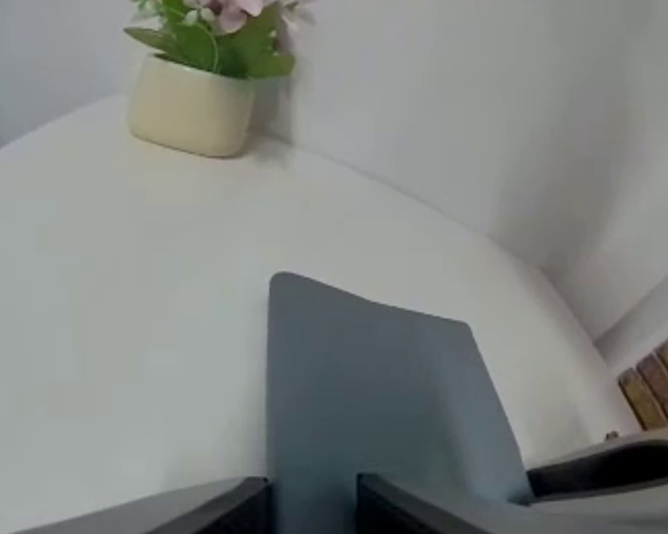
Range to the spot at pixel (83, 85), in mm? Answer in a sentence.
The spot at pixel (83, 85) appears at a camera distance of 356mm.
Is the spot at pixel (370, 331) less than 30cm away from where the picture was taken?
Yes
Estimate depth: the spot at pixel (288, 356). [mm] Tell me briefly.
The depth of the spot at pixel (288, 356) is 127mm.
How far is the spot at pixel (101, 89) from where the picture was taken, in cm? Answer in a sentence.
The spot at pixel (101, 89) lies at roughly 36.6cm from the camera.
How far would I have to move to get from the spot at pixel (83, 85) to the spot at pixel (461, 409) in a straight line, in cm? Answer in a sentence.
The vector from the spot at pixel (83, 85) to the spot at pixel (461, 409) has a length of 59.4cm.
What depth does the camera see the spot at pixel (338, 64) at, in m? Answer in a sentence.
In camera coordinates, the spot at pixel (338, 64) has a depth of 0.391m.
